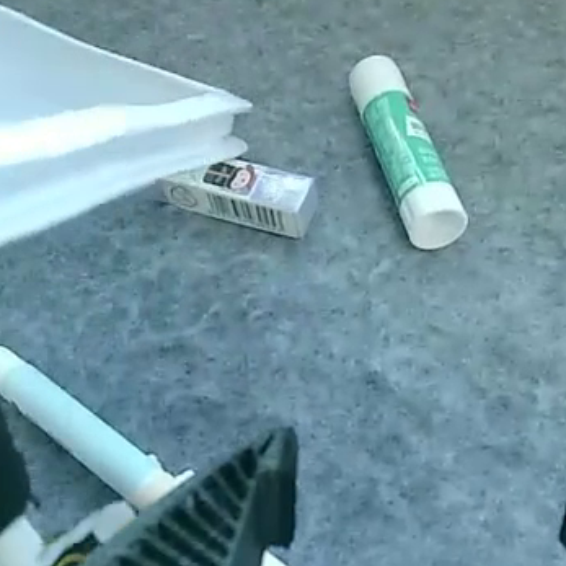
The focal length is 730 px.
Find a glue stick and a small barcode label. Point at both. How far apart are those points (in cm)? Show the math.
Glue stick: pixel (434, 217), depth ≈ 23.3 cm
Small barcode label: pixel (242, 211), depth ≈ 24.7 cm
Gap across the image ≈ 6.3 cm
Depth gap = 24.7 − 23.3 = 1.4 cm
Total distance = √(gap across the image² + depth gap²) = √(6.3² + 1.4²) = 6.5 cm
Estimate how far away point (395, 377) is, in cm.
21.7
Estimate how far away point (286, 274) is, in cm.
24.0
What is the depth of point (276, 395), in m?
0.22
